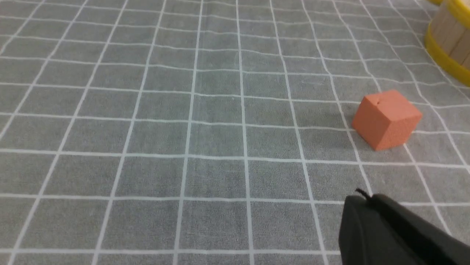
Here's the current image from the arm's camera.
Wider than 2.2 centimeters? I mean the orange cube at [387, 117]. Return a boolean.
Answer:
True
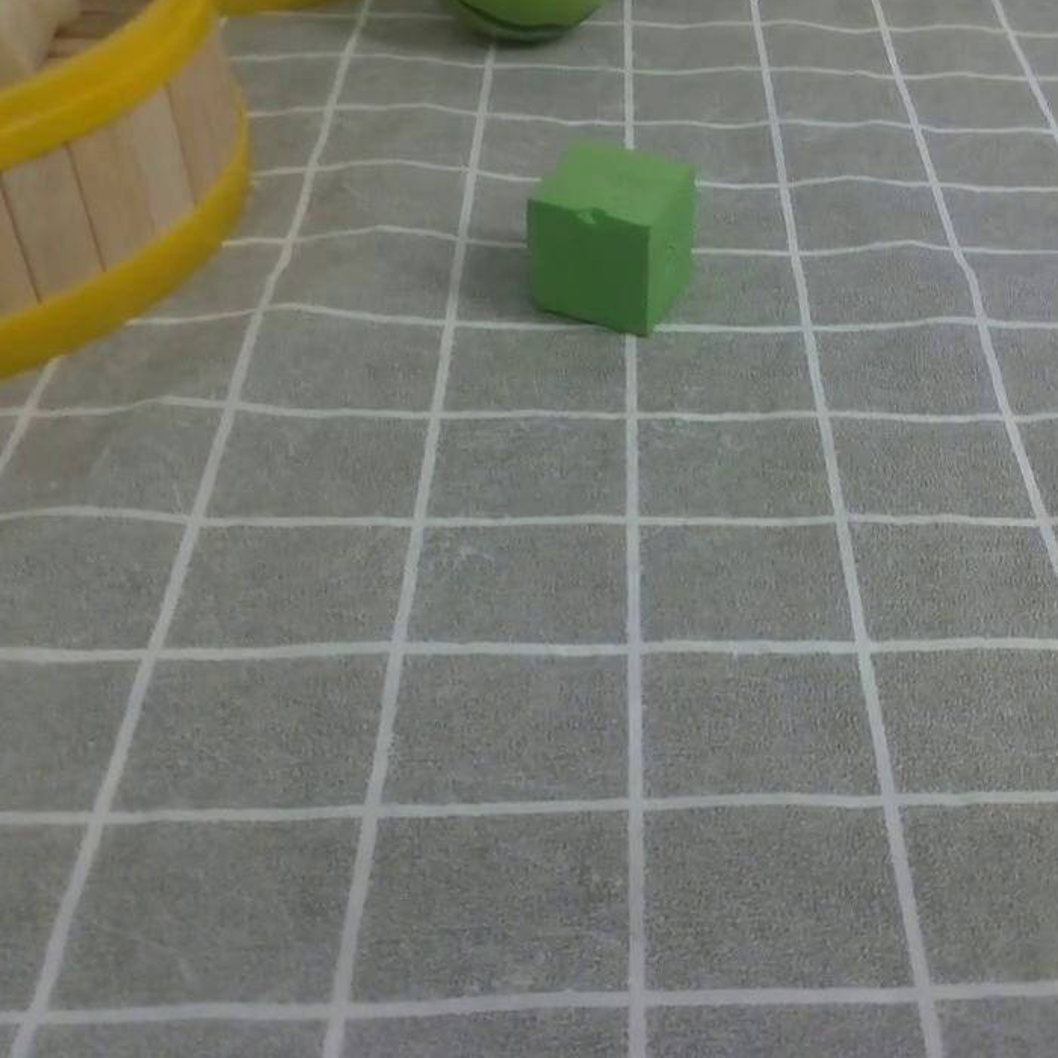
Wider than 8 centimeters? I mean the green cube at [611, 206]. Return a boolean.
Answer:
False
